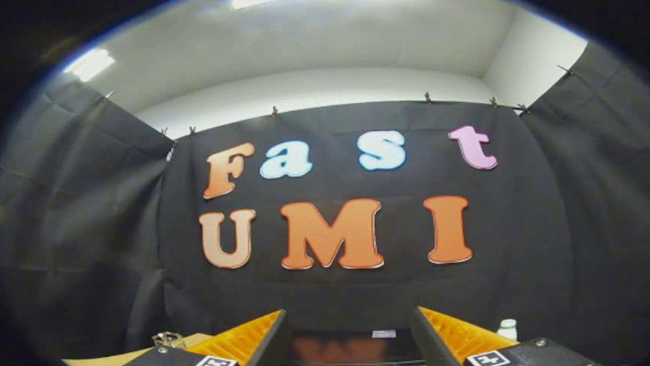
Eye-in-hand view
the point at column 316, row 122 range from camera (centimetres)	114.4
the point at column 342, row 314 observed depth (centimetres)	78.3
camera depth of the point at column 311, row 268 (centimetres)	87.9
the point at column 319, row 309 depth (centimetres)	81.0
front-most of the point at column 303, row 227, the point at column 442, row 94	point at column 303, row 227
true distance the point at column 351, row 215 to the point at column 342, row 314 (centimetres)	43.2
the point at column 351, row 215 range from camera (centimetres)	91.8
straight-line distance the point at column 303, row 227 to the point at column 319, row 309 (centimetres)	37.1
